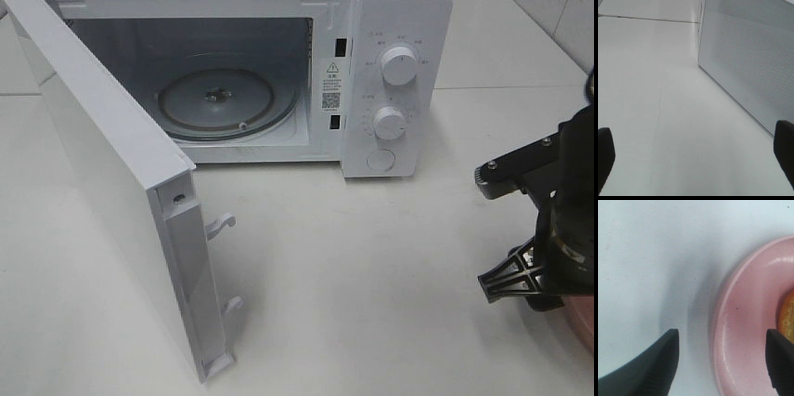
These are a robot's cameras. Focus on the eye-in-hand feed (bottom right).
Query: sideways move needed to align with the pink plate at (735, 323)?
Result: right: 1.3 centimetres
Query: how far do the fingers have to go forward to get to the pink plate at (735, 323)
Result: 6.8 centimetres
